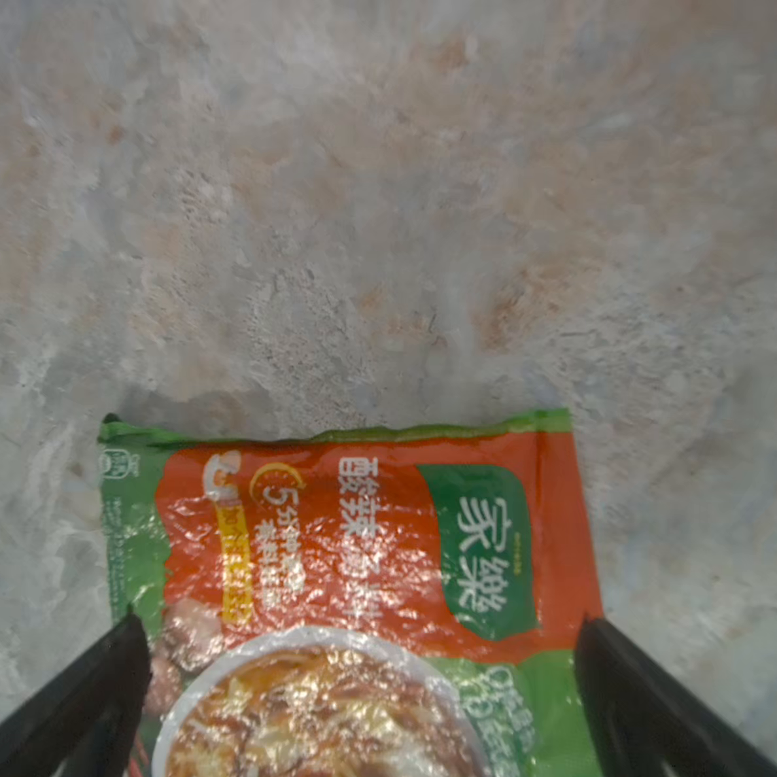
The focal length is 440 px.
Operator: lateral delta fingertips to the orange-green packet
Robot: left: 0.1 centimeters
